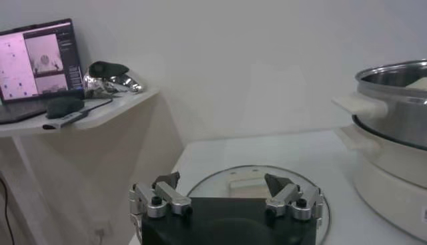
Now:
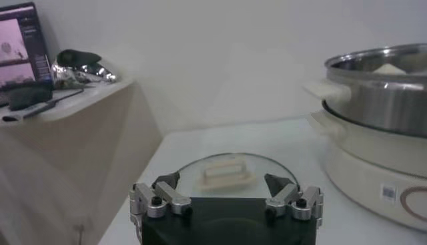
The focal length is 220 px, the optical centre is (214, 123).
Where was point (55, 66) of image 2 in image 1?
[86, 77]
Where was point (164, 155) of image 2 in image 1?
[186, 165]
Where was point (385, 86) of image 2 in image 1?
[424, 103]
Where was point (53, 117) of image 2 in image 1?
[85, 126]
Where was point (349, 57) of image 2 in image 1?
[382, 70]
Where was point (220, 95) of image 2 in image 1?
[242, 106]
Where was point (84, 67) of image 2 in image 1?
[112, 78]
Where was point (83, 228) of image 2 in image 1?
[104, 233]
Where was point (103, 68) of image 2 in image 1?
[130, 78]
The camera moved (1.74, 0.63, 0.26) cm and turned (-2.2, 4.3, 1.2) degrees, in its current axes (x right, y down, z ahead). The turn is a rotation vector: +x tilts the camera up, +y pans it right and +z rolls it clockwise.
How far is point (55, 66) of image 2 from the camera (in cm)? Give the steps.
Match in image 1: (86, 77)
Lens distortion: small
Without the rotation = (86, 77) rotated by (2.2, -4.3, -1.2) degrees = (60, 69)
Shift in x = 60 - 55 = 5 px, too small to triangulate
Depth by eye ≈ 62.9 cm
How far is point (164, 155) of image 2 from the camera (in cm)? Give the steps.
Match in image 1: (186, 165)
Lens distortion: small
Without the rotation = (186, 165) rotated by (2.2, -4.3, -1.2) degrees = (170, 158)
Shift in x = 170 - 164 = 6 px, too small to triangulate
Depth by eye ≈ 61.6 cm
